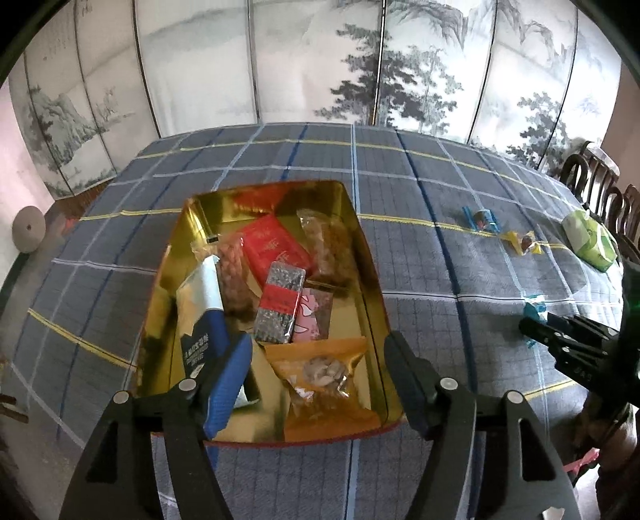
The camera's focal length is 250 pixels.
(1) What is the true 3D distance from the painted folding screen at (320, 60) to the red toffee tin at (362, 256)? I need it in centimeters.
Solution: 90.8 centimetres.
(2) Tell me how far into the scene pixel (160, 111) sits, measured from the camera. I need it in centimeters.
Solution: 76.3 centimetres.
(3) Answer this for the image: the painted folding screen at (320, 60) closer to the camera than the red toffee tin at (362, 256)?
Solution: No.
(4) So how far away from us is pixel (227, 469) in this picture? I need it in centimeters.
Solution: 13.1 centimetres.
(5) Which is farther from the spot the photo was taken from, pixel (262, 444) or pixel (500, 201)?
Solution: Pixel (500, 201).
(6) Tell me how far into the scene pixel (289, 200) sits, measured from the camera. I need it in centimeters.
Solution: 26.6 centimetres.
